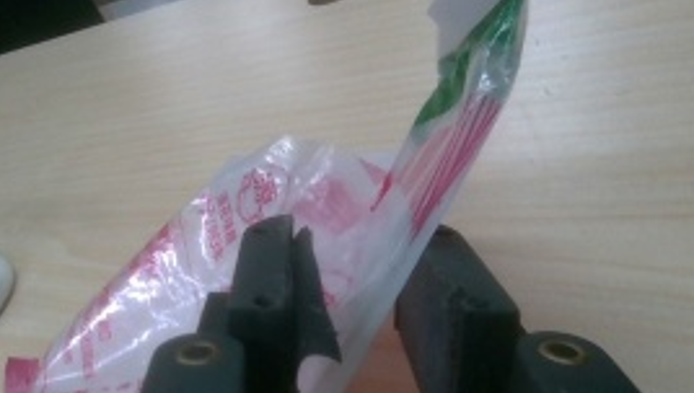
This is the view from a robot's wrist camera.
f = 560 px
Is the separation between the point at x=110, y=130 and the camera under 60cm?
Yep
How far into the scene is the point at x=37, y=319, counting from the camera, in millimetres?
About 264mm.
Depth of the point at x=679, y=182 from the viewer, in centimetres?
Looks like 20.4cm.
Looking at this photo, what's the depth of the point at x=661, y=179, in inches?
8.2in from the camera.
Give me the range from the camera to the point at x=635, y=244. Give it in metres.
Somewhere near 0.191m.
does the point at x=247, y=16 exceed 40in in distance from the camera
Nope
